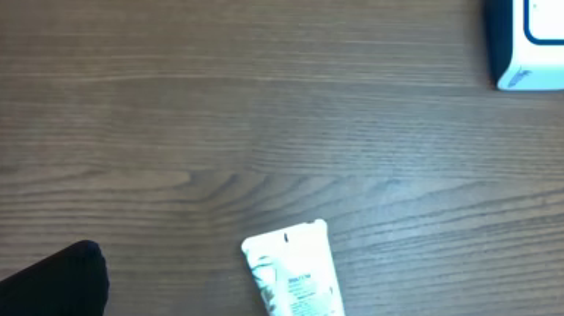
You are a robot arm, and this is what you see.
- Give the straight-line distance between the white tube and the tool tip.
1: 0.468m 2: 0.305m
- 2
